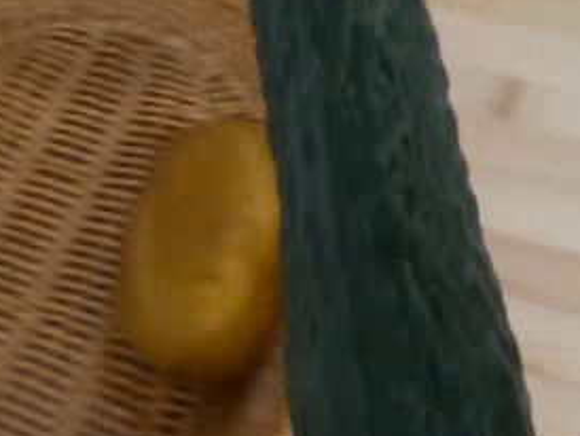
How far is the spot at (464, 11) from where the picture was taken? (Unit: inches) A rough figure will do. Roughly 21in from the viewpoint.
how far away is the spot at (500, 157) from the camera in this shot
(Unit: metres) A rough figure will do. Somewhere near 0.49m.
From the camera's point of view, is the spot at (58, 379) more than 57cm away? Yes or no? No
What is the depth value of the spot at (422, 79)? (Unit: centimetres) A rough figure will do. Somewhere near 19cm.
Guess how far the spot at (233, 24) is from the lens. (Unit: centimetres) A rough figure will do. Approximately 50cm.
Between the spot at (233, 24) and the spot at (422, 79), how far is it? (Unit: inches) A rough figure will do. roughly 12in
